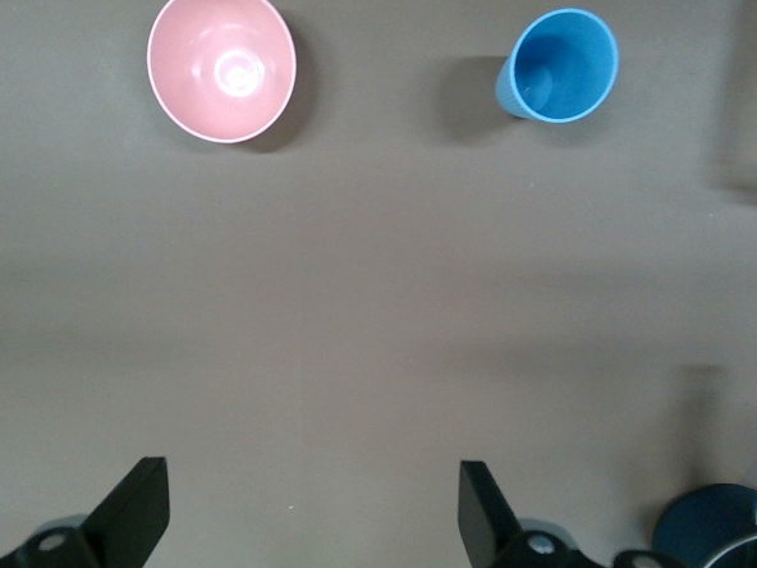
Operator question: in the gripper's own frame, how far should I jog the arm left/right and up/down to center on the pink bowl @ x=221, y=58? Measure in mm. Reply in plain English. It's 113 millimetres left and 251 millimetres up in the gripper's frame.
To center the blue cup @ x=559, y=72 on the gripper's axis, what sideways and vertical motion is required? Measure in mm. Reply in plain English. I'd say 210 millimetres right and 229 millimetres up.
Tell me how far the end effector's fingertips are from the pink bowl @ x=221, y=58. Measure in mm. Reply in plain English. About 449 millimetres from the pink bowl.
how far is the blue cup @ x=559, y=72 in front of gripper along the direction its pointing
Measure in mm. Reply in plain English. 324 millimetres along the approach axis.
